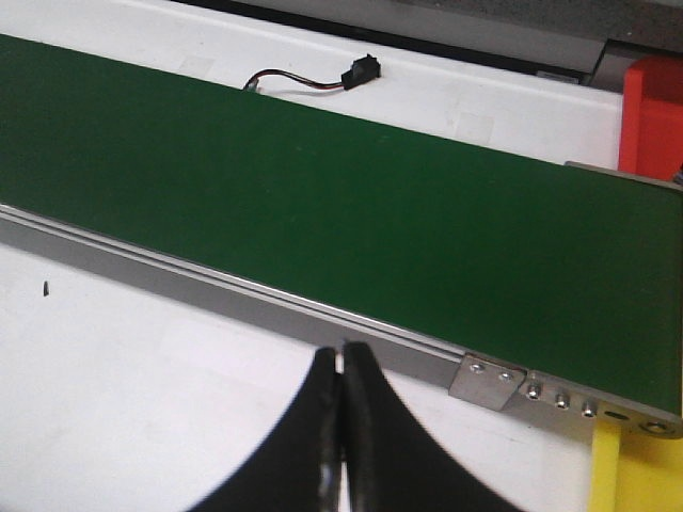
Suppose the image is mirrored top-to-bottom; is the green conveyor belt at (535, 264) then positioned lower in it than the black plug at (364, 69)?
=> no
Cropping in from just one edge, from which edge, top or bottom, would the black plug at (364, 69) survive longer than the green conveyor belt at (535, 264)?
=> bottom
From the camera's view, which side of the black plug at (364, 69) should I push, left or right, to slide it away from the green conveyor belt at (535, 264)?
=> right
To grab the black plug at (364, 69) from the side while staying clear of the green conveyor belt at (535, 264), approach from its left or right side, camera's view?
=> left
